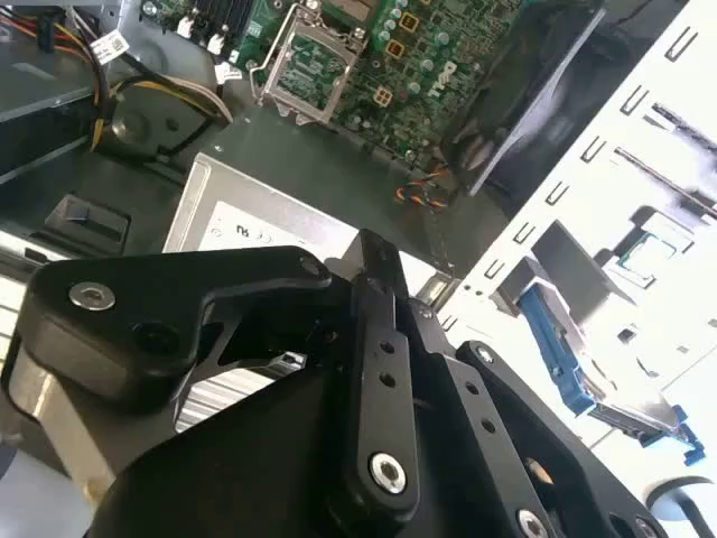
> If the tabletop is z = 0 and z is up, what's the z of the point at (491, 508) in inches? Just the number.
12.2
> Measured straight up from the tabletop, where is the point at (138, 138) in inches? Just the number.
0.0
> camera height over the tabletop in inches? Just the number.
13.5
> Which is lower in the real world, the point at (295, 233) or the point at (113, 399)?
point at (295, 233)
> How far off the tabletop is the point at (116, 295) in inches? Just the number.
11.3
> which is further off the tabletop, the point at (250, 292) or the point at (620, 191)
point at (250, 292)
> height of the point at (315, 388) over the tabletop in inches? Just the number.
11.3
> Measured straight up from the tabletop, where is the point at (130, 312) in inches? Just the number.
11.4
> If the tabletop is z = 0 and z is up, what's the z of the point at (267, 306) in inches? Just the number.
10.5
